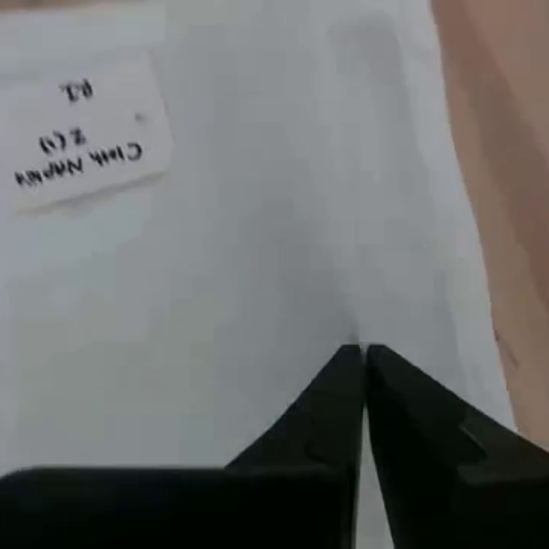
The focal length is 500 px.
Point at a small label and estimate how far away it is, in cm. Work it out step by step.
Location: (75, 127)
Opposite edges: (60, 75), (91, 191)
Apparent size = sqrt((91 - 60)^2 + (191 - 75)^2) = 120 px
Real size ≈ 3.7 cm
Distance from the camera = focal length * real size / apparent size = 500 * 3.7 / 120 = 15.4 cm
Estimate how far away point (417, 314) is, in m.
0.162
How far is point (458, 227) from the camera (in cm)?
16.6
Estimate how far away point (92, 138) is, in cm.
15.0
